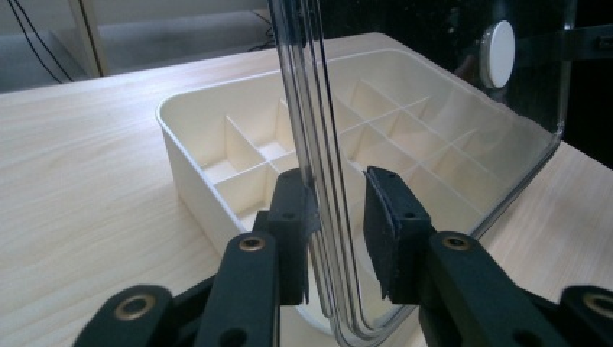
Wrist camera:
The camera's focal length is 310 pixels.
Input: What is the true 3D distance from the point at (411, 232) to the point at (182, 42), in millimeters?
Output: Estimated: 1929 mm.
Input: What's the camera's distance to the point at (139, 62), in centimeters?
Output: Close to 150.5 cm.
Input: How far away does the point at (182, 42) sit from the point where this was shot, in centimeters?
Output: It's about 171.3 cm away.
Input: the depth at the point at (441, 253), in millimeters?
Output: The camera is 65 mm from the point at (441, 253).
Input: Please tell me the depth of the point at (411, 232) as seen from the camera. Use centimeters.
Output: Maybe 7.3 cm.
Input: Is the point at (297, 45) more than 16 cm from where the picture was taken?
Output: No
